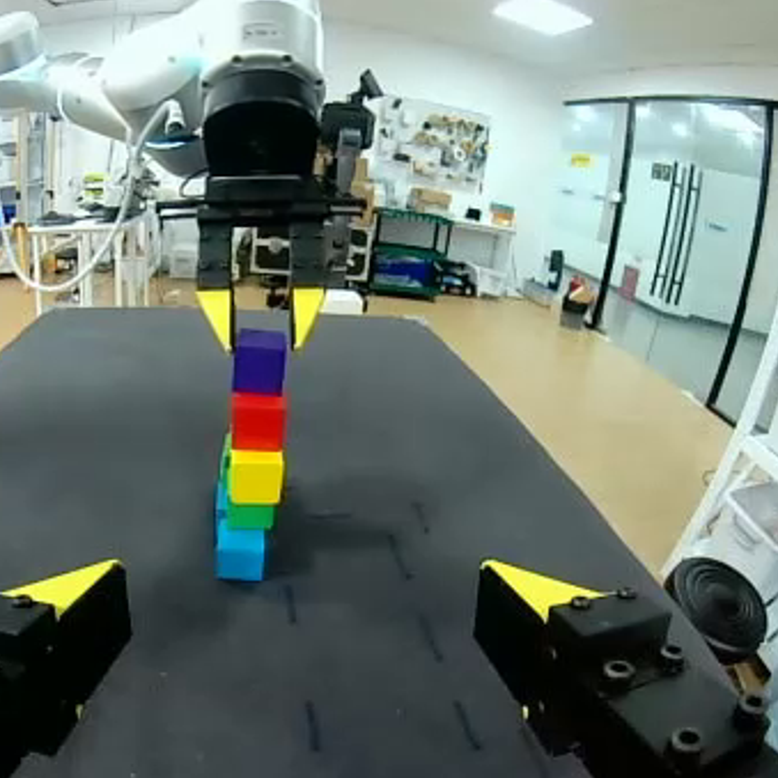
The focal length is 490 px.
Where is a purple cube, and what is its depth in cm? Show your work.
Position in the image: (262, 352)
Endpoints: (256, 393), (262, 332)
Span in pixels = sqrt((262 - 256)^2 + (393 - 332)^2) = 61 px
Actual span ≈ 3.6 cm
Distance from the camera = focal length * actual span / span in pixels = 490 * 3.6 / 61 = 28.9 cm
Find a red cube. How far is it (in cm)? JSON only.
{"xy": [255, 416], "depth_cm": 27.9}
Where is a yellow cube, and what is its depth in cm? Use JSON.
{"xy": [255, 471], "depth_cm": 28.0}
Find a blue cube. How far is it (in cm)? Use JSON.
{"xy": [242, 547], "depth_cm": 29.4}
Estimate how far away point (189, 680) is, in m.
0.229
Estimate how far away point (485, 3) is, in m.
2.706
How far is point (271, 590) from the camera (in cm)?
30.0
